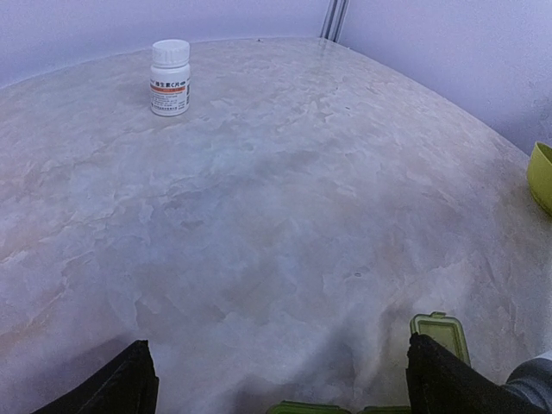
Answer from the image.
The white bottle seen at (169,81), left of the hand or right of it?
left
How far apart are the fingertips and the lime-green bowl seen at (539,172)?
about 33.6 cm
How far must you still advance to be level with the white bottle seen at (169,81)?
about 17.0 cm
How much higher or lower than the tool line is the white bottle seen at (169,81), as seen by the wrist camera?
up 8.1 cm
